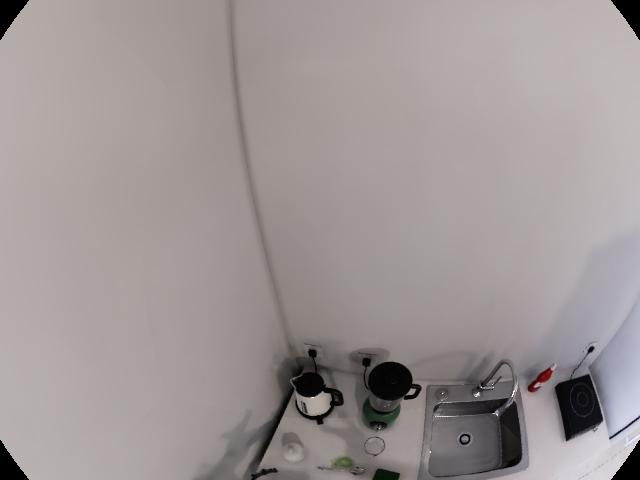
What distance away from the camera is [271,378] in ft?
2.71

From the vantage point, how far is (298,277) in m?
0.78

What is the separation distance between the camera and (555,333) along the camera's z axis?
0.55m

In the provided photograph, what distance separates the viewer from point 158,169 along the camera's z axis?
0.35m

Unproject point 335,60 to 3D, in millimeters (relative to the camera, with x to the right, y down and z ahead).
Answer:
(38, -437, 432)

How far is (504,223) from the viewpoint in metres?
0.48

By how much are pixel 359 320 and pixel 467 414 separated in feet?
2.86

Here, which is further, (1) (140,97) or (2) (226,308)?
(2) (226,308)

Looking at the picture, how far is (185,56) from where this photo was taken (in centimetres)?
33.5

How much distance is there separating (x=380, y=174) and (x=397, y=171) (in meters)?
0.04

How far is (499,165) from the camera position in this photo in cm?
42.4

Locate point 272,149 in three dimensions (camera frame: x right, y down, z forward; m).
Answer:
(-0.133, -0.253, 0.592)

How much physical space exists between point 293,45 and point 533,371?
67.45 inches

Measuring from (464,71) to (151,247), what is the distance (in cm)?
77.9

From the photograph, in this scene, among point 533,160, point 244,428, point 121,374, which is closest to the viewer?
point 121,374

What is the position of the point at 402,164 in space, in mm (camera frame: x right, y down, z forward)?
(203, -185, 512)

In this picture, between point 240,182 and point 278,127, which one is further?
point 240,182

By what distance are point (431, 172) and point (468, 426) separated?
1231 millimetres

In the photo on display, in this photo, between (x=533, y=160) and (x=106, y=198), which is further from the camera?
(x=533, y=160)

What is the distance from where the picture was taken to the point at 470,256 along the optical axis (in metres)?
0.56

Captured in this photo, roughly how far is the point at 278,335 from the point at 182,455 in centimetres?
62.1

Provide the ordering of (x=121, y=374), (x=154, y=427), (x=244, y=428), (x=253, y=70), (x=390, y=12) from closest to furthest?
1. (x=121, y=374)
2. (x=154, y=427)
3. (x=390, y=12)
4. (x=253, y=70)
5. (x=244, y=428)

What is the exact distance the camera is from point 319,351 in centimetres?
95.3
